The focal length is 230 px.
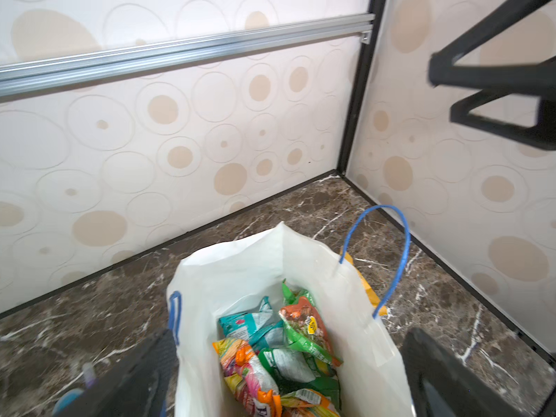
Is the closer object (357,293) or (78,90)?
(357,293)

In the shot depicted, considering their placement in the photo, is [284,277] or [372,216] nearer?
[284,277]

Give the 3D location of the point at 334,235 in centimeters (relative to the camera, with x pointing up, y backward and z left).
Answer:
(-7.4, -67.2, -16.5)

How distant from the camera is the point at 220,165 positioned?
0.654 meters

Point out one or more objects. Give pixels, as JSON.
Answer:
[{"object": "snacks", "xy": [280, 342]}]

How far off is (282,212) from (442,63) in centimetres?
60.9

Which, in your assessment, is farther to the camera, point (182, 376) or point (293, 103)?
point (293, 103)

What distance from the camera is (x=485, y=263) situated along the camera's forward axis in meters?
0.565

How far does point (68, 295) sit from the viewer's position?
1.901ft

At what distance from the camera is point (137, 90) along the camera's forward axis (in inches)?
18.03

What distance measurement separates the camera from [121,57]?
1.303 feet

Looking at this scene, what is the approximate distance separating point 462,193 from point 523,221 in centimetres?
12.5

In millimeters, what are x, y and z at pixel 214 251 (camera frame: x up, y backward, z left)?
(-57, -333, 89)

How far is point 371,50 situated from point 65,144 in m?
0.740

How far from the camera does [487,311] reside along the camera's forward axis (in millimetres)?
517

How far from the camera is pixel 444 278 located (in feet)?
1.879

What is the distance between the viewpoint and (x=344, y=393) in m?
0.375

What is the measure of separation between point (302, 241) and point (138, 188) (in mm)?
449
